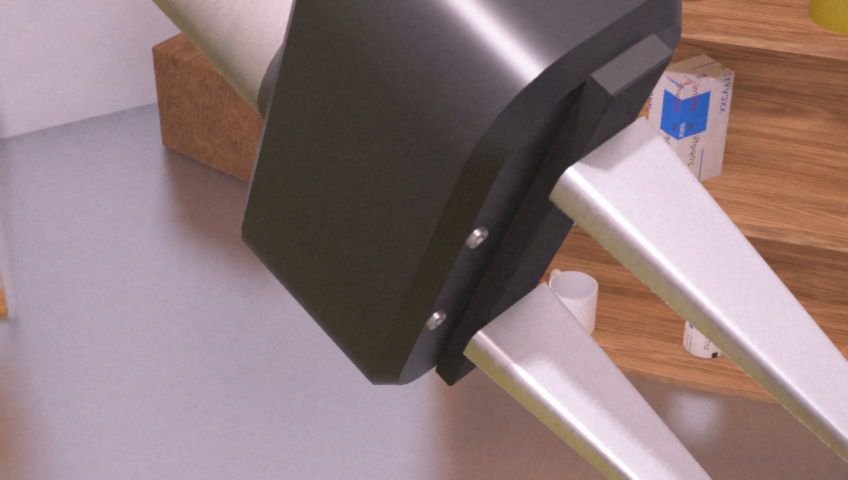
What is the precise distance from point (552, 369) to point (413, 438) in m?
1.781

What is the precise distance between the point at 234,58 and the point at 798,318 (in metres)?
0.130

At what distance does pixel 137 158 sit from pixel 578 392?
8.083 feet

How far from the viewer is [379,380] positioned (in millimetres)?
340

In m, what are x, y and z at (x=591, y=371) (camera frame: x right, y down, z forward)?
(0.038, 0.029, 0.332)

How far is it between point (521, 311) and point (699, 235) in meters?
0.068

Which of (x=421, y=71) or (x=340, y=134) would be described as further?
(x=340, y=134)

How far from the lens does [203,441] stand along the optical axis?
2085 mm

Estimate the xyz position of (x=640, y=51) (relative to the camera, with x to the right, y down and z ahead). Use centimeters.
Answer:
(3.9, -3.4, 26.7)

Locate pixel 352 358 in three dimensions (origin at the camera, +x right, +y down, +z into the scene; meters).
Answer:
(-0.016, 0.027, 0.340)

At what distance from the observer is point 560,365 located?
0.331 metres

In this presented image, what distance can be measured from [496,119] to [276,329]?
2060 mm

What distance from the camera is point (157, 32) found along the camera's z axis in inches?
111.04

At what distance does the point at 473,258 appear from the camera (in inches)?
11.92

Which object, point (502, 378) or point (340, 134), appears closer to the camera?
point (340, 134)

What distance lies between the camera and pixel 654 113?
205.5 cm

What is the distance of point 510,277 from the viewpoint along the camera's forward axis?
12.35 inches

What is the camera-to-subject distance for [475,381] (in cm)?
219.7

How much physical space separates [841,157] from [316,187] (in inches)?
74.95

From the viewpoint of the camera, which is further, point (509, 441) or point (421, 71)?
point (509, 441)

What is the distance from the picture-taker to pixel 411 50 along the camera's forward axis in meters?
0.265

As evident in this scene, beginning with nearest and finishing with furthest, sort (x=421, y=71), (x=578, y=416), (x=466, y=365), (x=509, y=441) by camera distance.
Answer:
(x=421, y=71) → (x=578, y=416) → (x=466, y=365) → (x=509, y=441)

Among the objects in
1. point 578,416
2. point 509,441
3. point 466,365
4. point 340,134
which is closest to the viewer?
point 340,134
